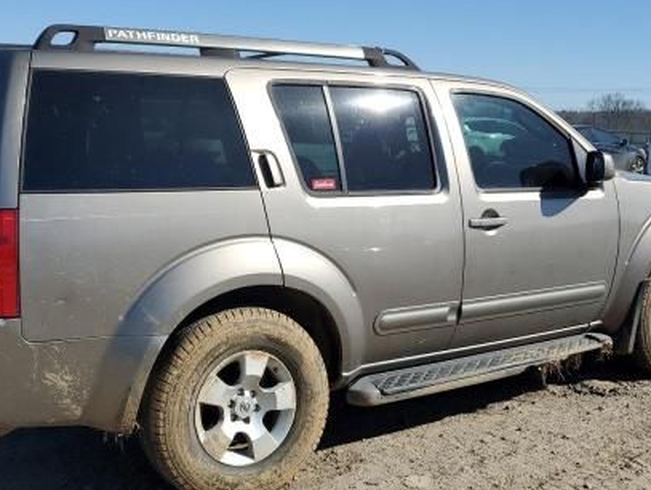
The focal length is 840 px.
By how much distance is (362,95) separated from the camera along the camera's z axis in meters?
4.24

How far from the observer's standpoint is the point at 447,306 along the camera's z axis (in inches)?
171

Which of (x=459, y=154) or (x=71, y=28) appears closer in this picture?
(x=71, y=28)

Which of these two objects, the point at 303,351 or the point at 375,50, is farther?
the point at 375,50

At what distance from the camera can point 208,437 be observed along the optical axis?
3.61 meters

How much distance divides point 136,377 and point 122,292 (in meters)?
0.35

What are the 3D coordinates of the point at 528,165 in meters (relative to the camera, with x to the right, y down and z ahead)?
(1.15, -0.45, 4.84)

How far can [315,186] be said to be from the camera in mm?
3927

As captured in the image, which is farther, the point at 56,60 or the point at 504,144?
the point at 504,144

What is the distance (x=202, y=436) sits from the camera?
358cm

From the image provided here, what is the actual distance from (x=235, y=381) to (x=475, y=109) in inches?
81.7

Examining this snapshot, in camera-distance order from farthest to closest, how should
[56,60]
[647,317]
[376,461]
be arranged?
[647,317], [376,461], [56,60]

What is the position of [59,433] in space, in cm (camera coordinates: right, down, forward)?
(-142, 100, 444)

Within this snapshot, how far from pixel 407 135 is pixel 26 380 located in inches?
87.0

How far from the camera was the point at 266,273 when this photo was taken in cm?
366

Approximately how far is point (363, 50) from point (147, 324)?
6.54 ft

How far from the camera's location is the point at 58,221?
323cm

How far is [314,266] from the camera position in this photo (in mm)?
3823

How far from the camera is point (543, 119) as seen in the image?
5.00 meters

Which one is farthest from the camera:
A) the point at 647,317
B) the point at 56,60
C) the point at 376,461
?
the point at 647,317

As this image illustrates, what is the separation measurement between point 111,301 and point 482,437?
2.22 metres

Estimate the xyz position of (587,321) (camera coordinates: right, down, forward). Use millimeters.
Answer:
(1579, 459, 5130)

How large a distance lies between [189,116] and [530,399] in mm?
2819
